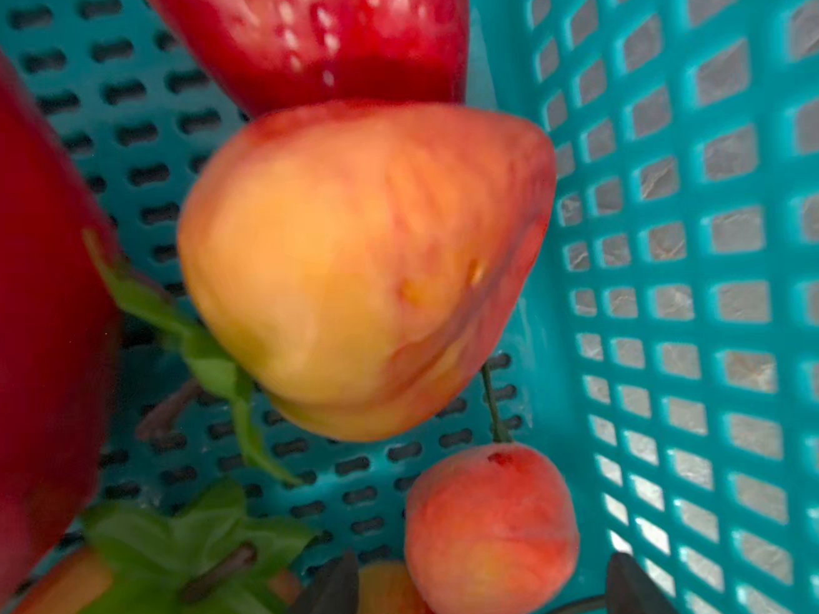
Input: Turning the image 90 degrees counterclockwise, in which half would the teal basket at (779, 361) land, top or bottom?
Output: top
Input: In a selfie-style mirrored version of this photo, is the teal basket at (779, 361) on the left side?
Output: yes
